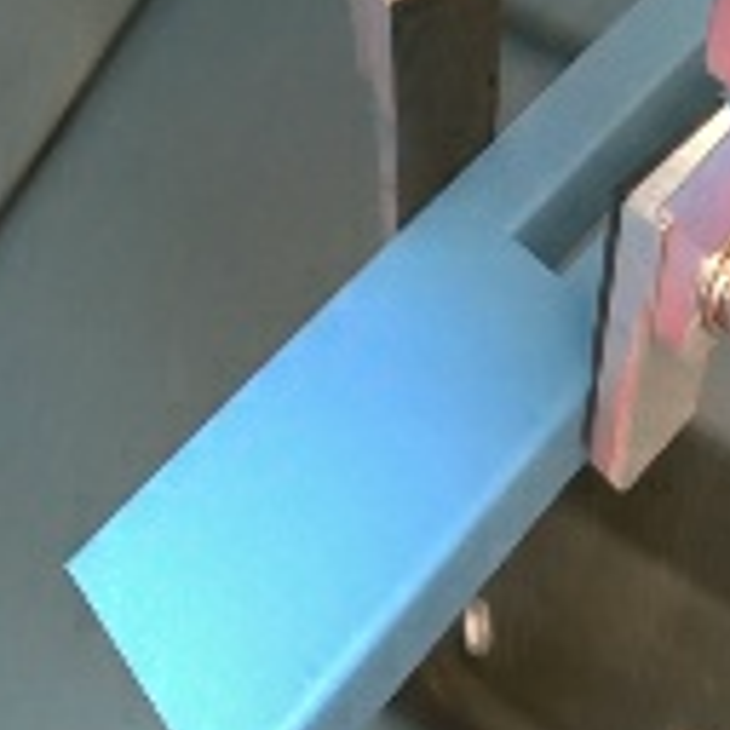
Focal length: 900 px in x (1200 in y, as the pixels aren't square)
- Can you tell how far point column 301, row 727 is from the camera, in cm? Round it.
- 12 centimetres from the camera.
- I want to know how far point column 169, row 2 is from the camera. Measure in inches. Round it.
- Approximately 17 inches.
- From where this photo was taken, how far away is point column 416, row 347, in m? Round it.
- Roughly 0.15 metres.
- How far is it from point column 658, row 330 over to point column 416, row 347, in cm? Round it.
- It comes to 4 centimetres.
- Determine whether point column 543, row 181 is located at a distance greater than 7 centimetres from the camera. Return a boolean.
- True
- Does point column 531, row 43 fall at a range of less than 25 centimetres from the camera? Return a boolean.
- False
